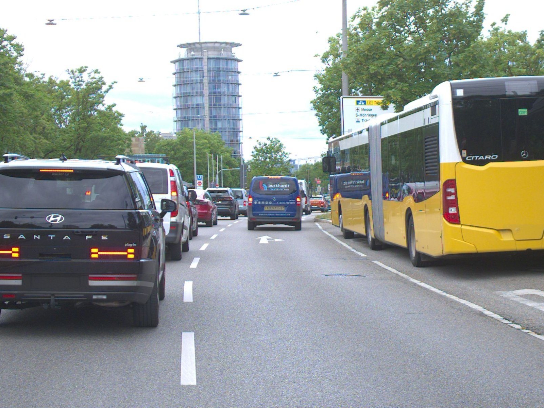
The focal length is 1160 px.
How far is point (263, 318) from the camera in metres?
13.1

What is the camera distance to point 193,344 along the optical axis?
431 inches

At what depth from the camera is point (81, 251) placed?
34.8ft

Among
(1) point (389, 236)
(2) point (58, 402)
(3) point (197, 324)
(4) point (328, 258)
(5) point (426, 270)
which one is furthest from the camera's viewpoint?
(1) point (389, 236)

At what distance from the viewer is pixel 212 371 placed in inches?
369

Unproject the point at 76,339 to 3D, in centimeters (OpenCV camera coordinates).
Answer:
(-188, 129, 1122)

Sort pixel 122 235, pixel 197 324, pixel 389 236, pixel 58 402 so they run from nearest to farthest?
1. pixel 58 402
2. pixel 122 235
3. pixel 197 324
4. pixel 389 236

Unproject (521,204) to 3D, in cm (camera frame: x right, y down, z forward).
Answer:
(378, 1, 1764)

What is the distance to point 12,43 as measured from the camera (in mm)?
74412

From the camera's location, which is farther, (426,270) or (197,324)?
(426,270)

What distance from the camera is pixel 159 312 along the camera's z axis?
1131cm

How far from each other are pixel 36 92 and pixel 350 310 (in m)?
68.2

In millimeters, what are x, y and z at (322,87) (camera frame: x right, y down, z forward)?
(2128, -4894, 49149)

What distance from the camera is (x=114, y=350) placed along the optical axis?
420 inches

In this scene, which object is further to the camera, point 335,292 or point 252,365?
point 335,292

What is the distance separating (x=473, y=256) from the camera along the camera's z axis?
59.8 feet

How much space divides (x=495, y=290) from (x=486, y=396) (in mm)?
7992

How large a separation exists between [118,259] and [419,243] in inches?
448

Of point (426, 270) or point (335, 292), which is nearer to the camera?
point (335, 292)

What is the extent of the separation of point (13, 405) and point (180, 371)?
1.87 m

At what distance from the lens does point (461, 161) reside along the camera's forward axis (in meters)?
17.5

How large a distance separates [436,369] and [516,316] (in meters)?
3.98

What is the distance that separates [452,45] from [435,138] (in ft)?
56.7
